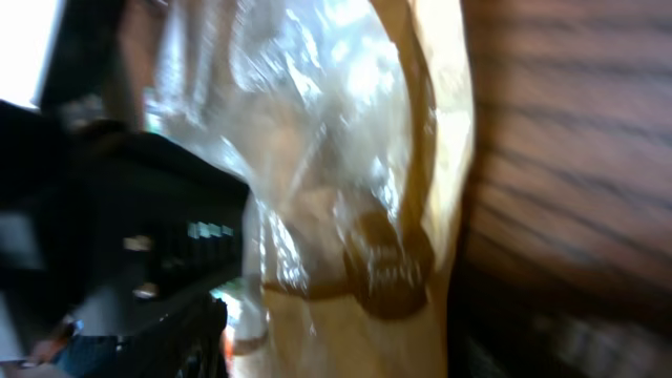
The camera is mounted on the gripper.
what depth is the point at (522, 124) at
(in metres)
around 0.068 metres
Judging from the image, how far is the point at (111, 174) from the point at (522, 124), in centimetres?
around 11.3 centimetres
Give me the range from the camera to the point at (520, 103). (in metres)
around 0.068 metres
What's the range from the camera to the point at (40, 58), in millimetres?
around 91 millimetres
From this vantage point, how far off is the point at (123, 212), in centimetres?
around 10.7 centimetres
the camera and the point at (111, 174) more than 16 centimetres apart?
no
